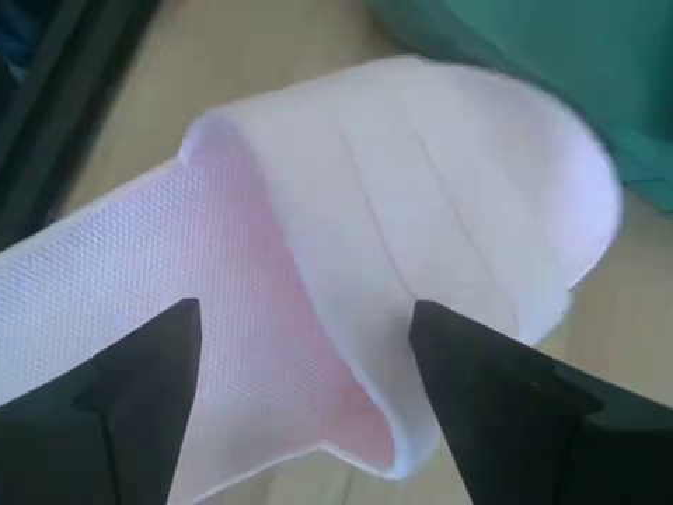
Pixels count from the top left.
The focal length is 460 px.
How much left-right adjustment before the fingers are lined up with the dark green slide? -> 4.7 inches right
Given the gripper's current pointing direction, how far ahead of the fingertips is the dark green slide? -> 3.4 inches
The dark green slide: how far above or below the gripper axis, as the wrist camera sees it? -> 2.6 inches up
